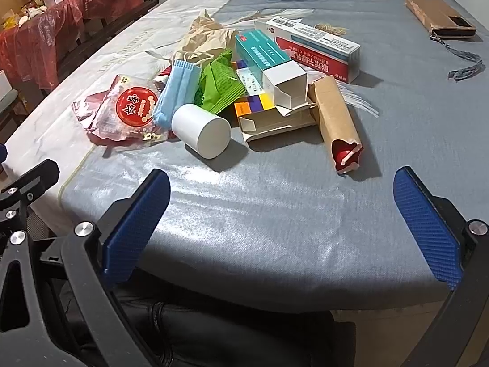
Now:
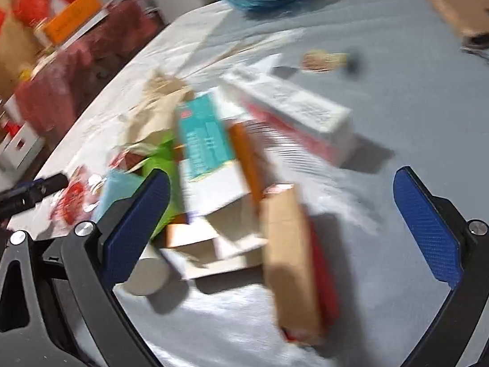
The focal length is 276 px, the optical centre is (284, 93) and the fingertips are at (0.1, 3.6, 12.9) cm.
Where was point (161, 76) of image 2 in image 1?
[206, 18]
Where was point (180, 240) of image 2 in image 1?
[245, 111]
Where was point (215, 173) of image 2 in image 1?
[280, 65]
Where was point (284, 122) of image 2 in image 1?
[315, 51]
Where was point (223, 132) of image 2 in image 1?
[280, 47]
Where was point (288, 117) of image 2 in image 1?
[321, 47]
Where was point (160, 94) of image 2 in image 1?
[208, 28]
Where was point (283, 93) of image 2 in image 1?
[316, 34]
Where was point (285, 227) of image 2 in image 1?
[330, 94]
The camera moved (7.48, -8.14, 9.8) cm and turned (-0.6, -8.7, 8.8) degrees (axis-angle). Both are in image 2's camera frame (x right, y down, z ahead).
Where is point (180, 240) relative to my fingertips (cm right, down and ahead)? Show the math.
Match in image 1: (245, 111)
Lens distortion: too large to triangulate
Depth ≈ 15.4 cm
Right of the camera ≈ -6.8 cm
Down from the camera ≈ 9.7 cm
From the fingertips = (right, down, depth) − fingertips = (-6.8, 9.7, 15.4) − (0.1, 3.6, 12.9) = (-6.9, 6.1, 2.5) cm
Between the fingers? no
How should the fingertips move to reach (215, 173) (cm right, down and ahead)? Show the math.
Match in image 1: (280, 65)
Lens distortion: small
With the camera's turn undone = (280, 65) rotated by (0.6, 8.7, -8.8) degrees = (317, 60)
Disparity in y = 60 − 173 = -113 px
Pixels from centre = 60 − 93 = -33 px
Depth = (focal length × move down − pixels from centre × move ahead) ÷ disparity = (276 × (-8.14) − (-33) × 9.8) ÷ (-113) = (-2246.64 − (-323.4)) ÷ (-113) = -1923.24 ÷ (-113) = 17.0 cm
Right of the camera ≈ -4.5 cm
Down from the camera ≈ 5.2 cm
From the fingertips = (right, down, depth) − fingertips = (-4.5, 5.2, 17.0) − (0.1, 3.6, 12.9) = (-4.6, 1.6, 4.1) cm
Between the fingers? no
